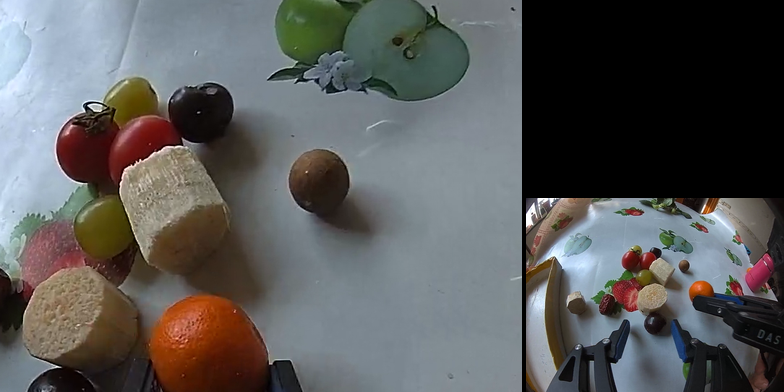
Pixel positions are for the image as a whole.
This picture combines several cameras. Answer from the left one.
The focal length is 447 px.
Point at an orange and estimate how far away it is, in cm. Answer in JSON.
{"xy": [208, 357], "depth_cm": 10.6}
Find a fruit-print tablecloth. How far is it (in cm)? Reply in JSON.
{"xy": [487, 208], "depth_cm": 13.5}
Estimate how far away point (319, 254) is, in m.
0.153
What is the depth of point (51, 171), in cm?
21.3
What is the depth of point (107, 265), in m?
0.181
